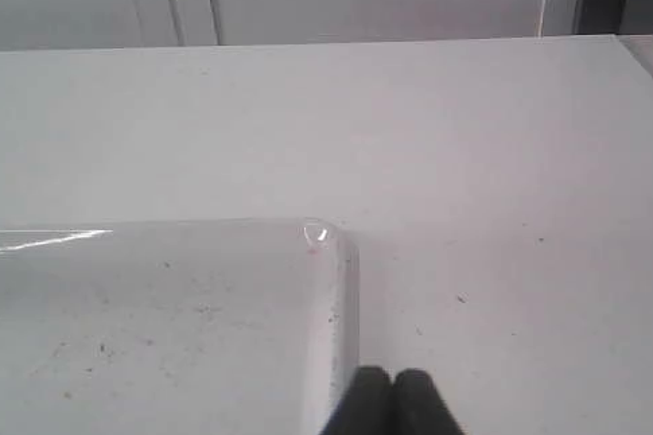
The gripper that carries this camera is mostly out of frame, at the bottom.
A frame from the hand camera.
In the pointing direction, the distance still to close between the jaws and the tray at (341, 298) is 9 inches.
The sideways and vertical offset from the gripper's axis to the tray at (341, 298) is 1 inch left and 3 inches down.
